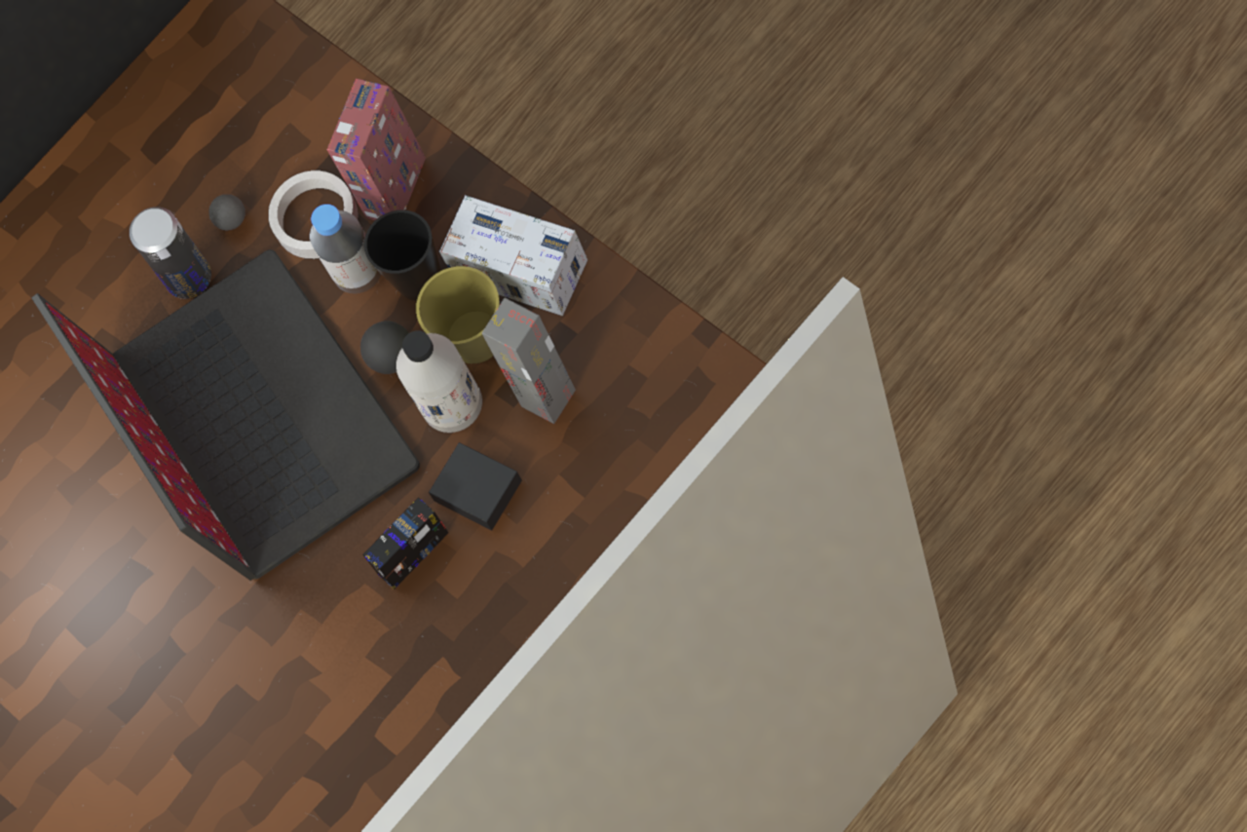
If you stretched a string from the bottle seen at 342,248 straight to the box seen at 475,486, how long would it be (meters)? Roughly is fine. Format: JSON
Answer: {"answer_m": 0.3}
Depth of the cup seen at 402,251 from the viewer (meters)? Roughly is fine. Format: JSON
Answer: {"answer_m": 3.4}
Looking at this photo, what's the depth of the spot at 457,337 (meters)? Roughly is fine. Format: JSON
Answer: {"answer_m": 3.3}
